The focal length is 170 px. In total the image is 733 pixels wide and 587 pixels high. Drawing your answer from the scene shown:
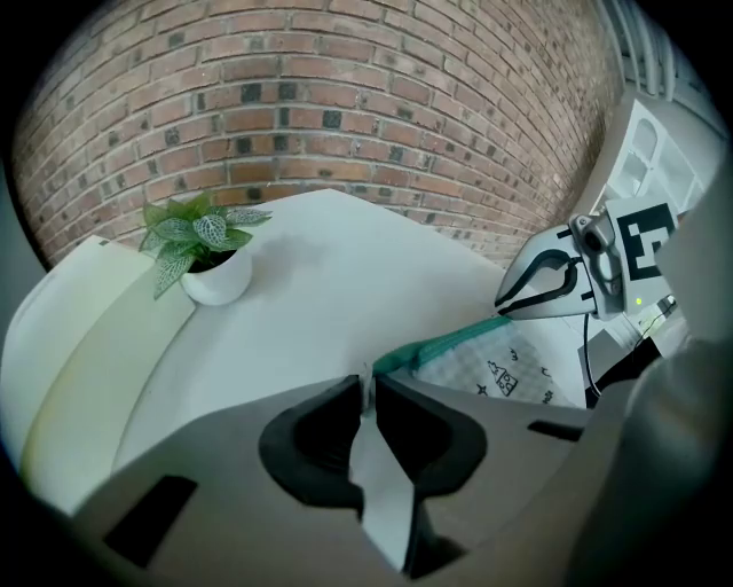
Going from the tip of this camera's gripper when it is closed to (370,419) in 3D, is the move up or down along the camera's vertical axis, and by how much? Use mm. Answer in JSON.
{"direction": "down", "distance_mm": 39}

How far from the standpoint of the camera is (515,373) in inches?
4.28

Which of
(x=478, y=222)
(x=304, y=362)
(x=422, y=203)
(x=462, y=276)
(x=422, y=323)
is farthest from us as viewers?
(x=478, y=222)

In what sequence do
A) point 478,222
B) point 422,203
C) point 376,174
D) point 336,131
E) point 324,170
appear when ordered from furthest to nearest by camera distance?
point 478,222 > point 422,203 > point 376,174 > point 324,170 > point 336,131

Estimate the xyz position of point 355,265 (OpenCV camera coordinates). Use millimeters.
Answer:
(-15, -31, 198)

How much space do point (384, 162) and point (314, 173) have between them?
188mm

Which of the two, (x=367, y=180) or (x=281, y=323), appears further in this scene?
(x=367, y=180)

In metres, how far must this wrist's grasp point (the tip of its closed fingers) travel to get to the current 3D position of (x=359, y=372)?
0.016

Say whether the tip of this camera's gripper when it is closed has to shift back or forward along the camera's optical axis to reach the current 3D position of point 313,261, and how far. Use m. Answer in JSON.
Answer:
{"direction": "forward", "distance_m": 0.080}

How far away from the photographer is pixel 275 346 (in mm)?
115

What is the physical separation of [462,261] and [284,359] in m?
0.268

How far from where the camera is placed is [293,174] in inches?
14.15

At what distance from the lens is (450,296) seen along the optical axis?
189 millimetres

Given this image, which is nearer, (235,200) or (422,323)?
(422,323)

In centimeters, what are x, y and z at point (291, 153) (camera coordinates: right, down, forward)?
(-18.0, -32.4, 32.1)

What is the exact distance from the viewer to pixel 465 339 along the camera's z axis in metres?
0.130

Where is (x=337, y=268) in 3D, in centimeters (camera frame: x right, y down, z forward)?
(-3.5, -2.5, 18.8)

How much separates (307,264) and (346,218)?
143mm

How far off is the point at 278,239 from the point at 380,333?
0.595 feet

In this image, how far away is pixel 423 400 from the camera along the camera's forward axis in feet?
0.213

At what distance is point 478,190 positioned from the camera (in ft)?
1.829

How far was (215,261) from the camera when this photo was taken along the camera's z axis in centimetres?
10.6

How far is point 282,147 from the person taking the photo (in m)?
0.303

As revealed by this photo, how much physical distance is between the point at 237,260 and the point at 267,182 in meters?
0.369

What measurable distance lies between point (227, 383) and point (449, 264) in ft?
0.918

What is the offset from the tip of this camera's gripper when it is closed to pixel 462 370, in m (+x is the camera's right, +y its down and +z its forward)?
(0.059, 0.004, 0.000)

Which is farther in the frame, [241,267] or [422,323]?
[422,323]
